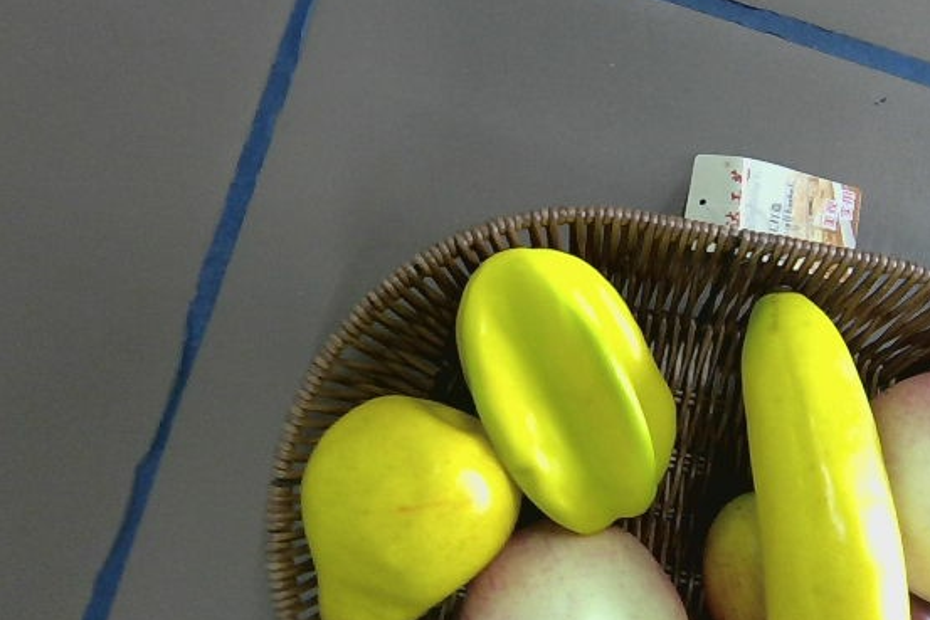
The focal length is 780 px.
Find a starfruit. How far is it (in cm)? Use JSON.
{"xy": [572, 395], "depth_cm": 25.3}
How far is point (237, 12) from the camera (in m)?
0.325
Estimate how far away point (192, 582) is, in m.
0.319
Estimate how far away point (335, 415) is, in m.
0.290
